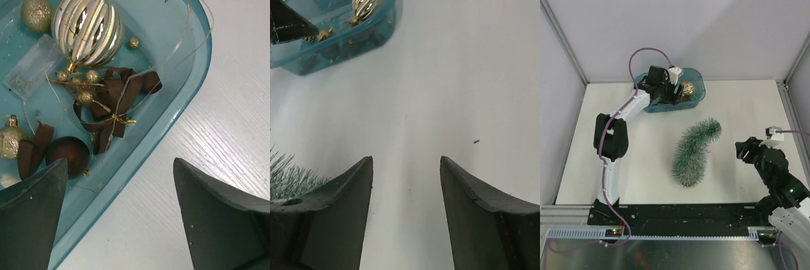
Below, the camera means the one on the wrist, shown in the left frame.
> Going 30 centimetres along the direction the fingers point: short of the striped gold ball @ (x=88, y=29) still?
Nope.
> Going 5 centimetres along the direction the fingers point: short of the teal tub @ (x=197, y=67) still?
Yep.
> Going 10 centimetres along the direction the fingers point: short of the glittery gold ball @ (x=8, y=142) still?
Nope.
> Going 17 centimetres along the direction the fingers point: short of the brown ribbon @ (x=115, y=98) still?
Nope.
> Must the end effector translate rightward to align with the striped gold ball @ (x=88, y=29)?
Nope.
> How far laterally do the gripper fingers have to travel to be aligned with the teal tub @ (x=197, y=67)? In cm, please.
The side-to-side move that centers the gripper on the teal tub @ (x=197, y=67) is 7 centimetres right.
